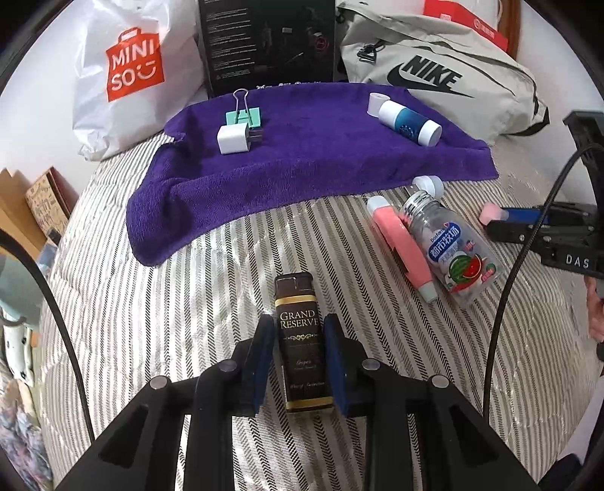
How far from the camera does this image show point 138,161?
0.24 metres

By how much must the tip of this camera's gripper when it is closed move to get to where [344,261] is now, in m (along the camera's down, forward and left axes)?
(-0.035, 0.017, -0.030)

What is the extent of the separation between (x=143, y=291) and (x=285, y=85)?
0.30m

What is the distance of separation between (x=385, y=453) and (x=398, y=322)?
0.09 metres

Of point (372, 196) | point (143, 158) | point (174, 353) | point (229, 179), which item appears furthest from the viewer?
point (143, 158)

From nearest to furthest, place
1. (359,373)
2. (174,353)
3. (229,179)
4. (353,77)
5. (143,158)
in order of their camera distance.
(359,373) < (174,353) < (229,179) < (143,158) < (353,77)

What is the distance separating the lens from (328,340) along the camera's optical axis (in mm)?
100

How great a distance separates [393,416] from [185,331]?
0.12 meters

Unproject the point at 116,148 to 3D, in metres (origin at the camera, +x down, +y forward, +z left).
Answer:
(-0.176, 0.245, 0.283)

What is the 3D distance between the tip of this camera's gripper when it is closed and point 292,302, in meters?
0.01

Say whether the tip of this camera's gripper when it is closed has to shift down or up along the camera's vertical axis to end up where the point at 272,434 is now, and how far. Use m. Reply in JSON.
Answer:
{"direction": "down", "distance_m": 0.052}

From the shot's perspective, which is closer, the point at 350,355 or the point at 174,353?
the point at 350,355

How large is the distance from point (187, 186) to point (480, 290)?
200 mm

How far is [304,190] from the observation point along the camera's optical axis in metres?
0.17

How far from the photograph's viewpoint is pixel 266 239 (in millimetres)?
159

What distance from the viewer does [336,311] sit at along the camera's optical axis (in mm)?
130

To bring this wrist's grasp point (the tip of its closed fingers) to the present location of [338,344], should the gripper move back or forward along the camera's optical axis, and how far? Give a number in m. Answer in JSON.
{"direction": "back", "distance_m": 0.040}

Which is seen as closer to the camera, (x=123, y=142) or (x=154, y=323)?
(x=154, y=323)

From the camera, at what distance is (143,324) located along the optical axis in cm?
12.6

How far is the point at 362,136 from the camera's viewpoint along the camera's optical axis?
0.23m

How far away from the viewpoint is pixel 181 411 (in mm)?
61

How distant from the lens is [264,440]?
0.299 ft

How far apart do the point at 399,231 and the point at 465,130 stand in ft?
1.02

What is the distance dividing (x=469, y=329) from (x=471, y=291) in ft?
0.09

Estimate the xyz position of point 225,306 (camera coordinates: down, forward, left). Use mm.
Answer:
(27, 133, 44)

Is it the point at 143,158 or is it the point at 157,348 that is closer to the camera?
the point at 157,348

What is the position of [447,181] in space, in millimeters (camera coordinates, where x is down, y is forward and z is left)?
(-84, 194, -155)
